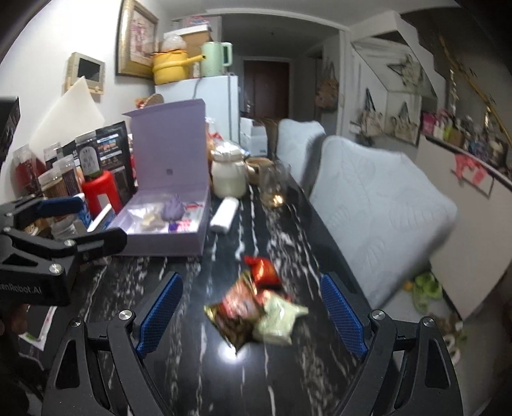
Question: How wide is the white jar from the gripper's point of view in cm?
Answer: 9.2

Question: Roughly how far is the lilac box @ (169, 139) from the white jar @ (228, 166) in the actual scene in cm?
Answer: 17.8

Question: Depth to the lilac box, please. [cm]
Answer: 46.1

